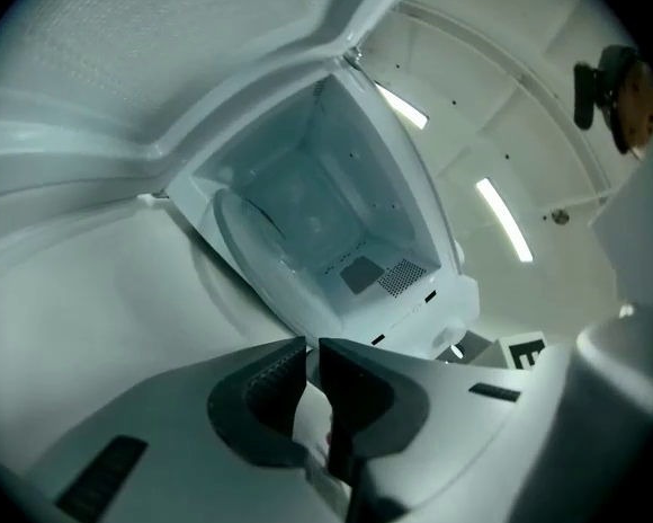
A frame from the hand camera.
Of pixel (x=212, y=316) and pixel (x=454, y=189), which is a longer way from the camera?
pixel (x=454, y=189)

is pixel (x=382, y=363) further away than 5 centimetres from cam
yes

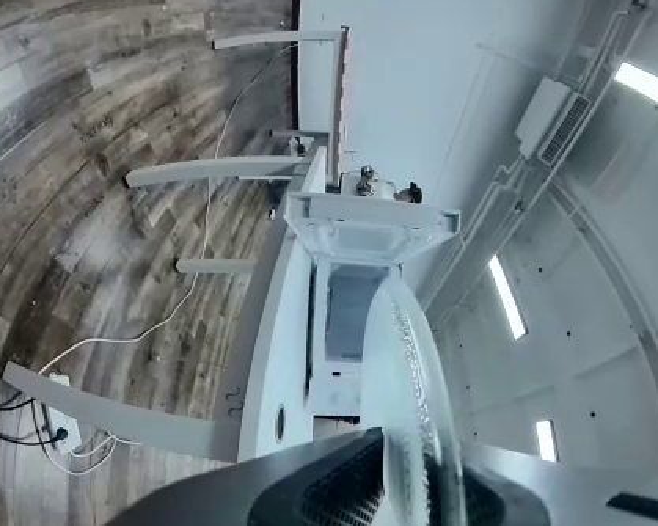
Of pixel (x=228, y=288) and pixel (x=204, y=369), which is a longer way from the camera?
pixel (x=228, y=288)

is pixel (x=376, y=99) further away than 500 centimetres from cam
no

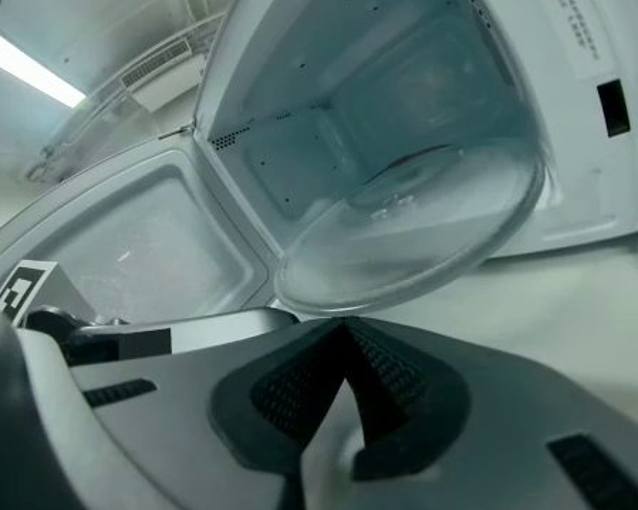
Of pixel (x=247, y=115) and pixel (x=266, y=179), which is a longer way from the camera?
pixel (x=266, y=179)

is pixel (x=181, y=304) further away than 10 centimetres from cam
yes

